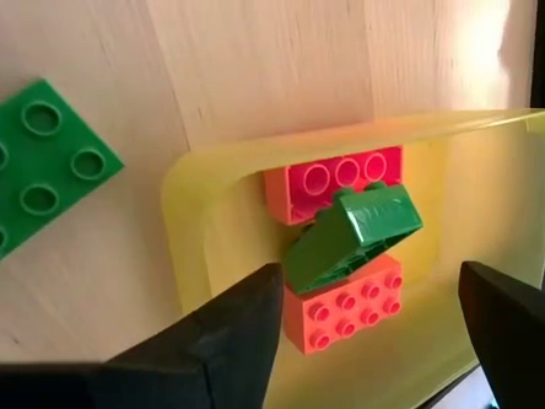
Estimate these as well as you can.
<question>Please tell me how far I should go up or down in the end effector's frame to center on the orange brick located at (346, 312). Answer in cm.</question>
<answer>5.7cm down</answer>
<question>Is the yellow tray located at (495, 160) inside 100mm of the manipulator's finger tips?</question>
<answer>no</answer>
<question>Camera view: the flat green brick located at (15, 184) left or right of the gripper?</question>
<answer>left</answer>
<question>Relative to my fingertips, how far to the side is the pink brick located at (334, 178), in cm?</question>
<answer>1.0cm left</answer>
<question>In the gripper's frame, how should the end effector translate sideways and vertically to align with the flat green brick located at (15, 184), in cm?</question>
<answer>9.9cm left / 2.7cm up</answer>
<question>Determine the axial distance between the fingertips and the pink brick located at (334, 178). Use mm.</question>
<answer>about 60mm</answer>
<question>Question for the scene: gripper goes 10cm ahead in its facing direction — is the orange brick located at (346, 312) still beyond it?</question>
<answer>no</answer>
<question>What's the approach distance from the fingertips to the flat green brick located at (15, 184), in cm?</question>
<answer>about 1.1cm</answer>
